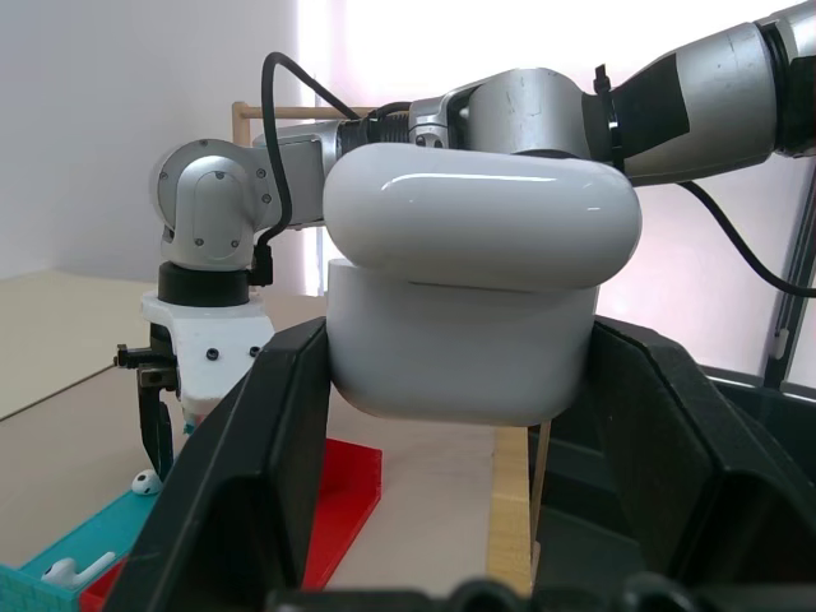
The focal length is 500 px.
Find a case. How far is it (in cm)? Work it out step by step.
Location: (478, 292)
Opposite edges: (463, 422), (487, 152)
Span in pixels = √((487 − 463)² + (422 − 152)²) = 271 px
Real span ≈ 4.9 cm
Depth = focal length × real span ÷ span in pixels = 500 × 4.9 ÷ 271 = 9.0 cm
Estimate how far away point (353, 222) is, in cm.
7.7
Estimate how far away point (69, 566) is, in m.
0.232
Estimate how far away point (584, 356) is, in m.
0.090
